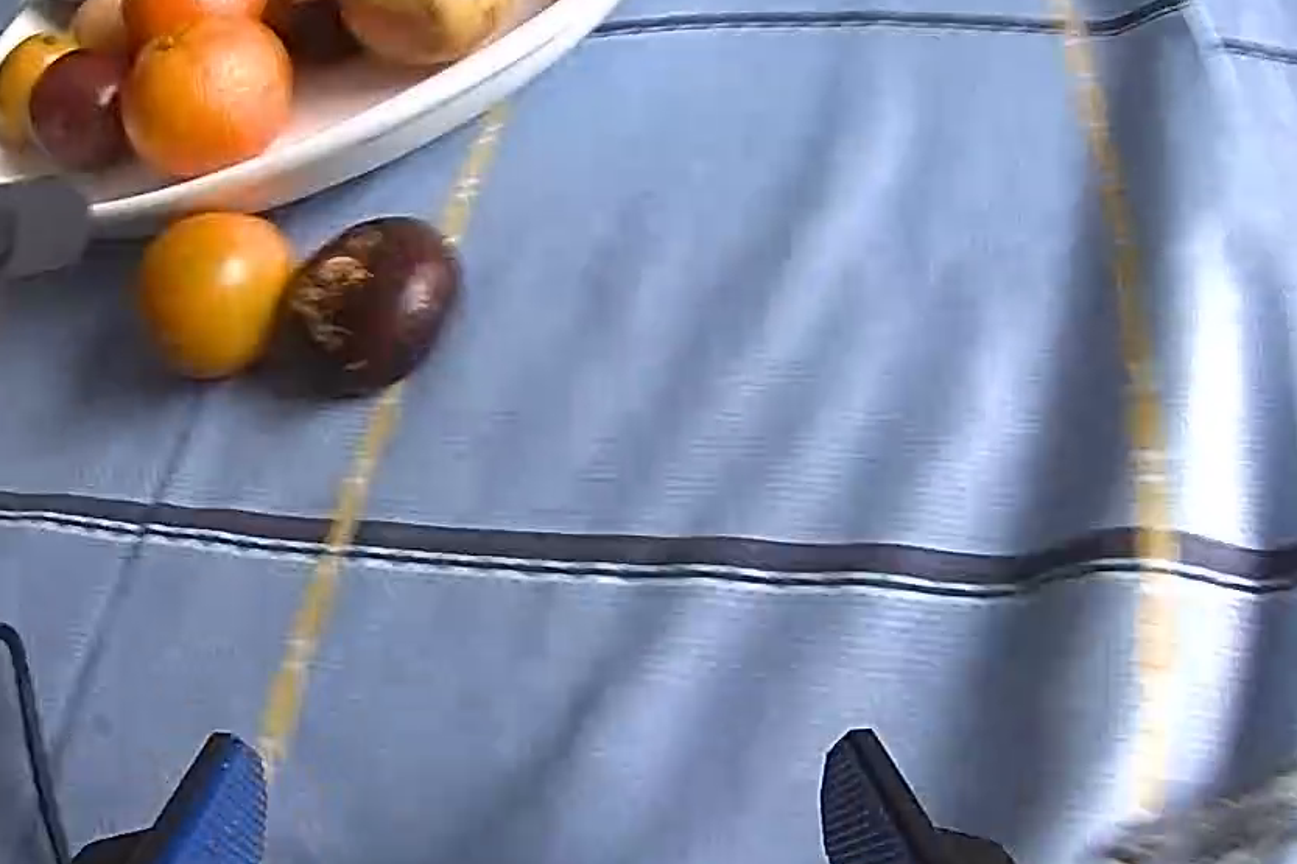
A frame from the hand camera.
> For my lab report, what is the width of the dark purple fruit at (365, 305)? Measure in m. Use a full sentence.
To grasp the dark purple fruit at (365, 305), the gripper must open about 0.040m.
